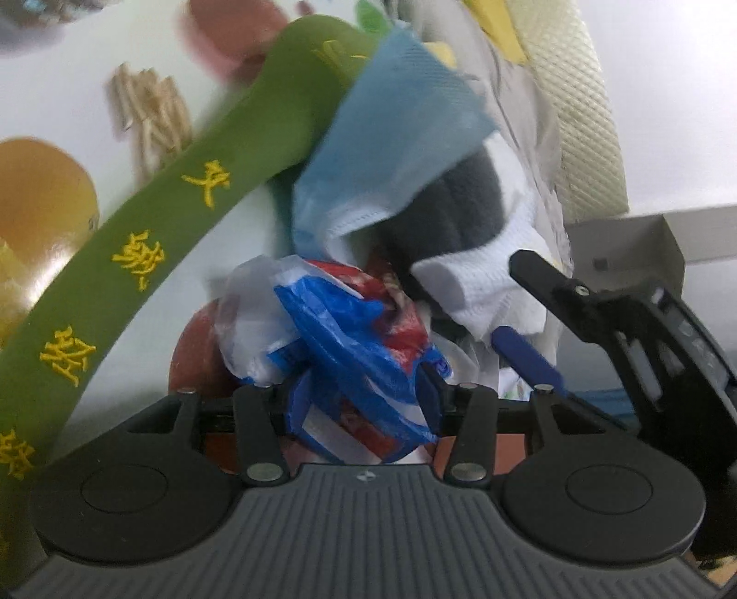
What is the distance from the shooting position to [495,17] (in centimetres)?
106.1

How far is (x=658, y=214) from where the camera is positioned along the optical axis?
4.788 ft

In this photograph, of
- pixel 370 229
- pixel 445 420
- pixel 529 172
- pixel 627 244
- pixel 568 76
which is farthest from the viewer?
pixel 627 244

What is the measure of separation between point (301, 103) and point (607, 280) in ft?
7.52

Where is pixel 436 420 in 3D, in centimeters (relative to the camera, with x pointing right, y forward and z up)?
(2.2, 10.4, -4.2)

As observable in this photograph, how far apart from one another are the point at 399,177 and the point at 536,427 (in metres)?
0.12

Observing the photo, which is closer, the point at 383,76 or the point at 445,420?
the point at 445,420

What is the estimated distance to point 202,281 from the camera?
0.14 meters

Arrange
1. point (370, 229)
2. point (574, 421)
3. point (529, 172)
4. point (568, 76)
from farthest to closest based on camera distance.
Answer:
point (568, 76)
point (529, 172)
point (370, 229)
point (574, 421)

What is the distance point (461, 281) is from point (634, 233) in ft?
7.06

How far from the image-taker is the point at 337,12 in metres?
0.25

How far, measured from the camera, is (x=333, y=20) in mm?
164

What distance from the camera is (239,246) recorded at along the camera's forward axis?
0.16 metres

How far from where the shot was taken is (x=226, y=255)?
15.1 cm

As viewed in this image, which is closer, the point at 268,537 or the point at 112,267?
the point at 268,537

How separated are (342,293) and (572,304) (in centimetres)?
9.7

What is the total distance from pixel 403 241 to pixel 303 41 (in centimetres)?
13.5

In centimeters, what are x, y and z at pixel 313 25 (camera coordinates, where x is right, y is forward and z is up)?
(-3.1, 15.3, 15.1)

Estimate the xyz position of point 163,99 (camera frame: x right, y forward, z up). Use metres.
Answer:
(-0.095, 0.122, 0.088)

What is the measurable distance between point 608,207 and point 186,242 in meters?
2.11

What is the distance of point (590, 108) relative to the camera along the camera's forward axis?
4.253 ft

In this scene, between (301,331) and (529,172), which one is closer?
(301,331)

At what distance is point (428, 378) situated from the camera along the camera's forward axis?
0.402ft
